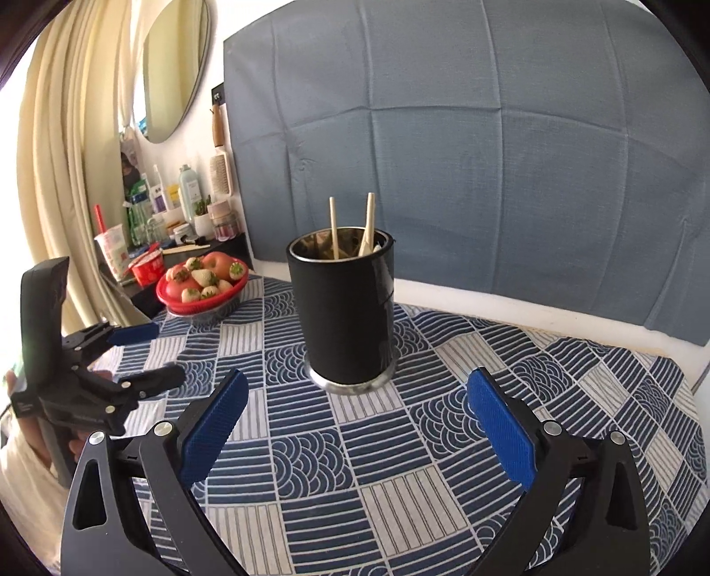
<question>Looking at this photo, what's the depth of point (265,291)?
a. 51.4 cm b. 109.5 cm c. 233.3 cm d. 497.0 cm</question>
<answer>a. 51.4 cm</answer>
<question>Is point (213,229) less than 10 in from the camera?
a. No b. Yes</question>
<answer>a. No</answer>
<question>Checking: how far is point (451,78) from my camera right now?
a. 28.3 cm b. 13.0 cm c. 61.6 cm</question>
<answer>a. 28.3 cm</answer>
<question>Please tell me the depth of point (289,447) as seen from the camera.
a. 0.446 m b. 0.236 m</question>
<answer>b. 0.236 m</answer>
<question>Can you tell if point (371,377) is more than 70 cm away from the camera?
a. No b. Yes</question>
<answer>a. No</answer>
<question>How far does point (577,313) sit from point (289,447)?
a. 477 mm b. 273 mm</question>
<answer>a. 477 mm</answer>
